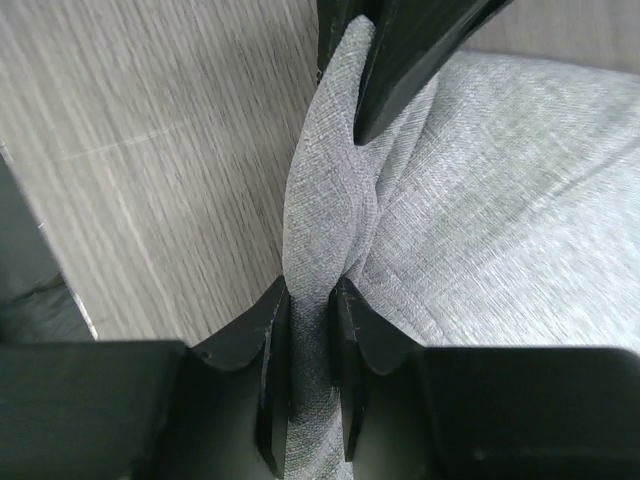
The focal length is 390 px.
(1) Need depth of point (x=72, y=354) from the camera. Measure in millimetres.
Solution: 34
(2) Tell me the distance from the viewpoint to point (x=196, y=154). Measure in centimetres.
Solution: 13.7
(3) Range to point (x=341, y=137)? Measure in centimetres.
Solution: 11.2
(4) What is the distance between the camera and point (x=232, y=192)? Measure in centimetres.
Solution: 14.2
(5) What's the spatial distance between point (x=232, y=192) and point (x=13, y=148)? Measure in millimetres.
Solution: 72
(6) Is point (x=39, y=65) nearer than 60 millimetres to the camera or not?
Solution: no
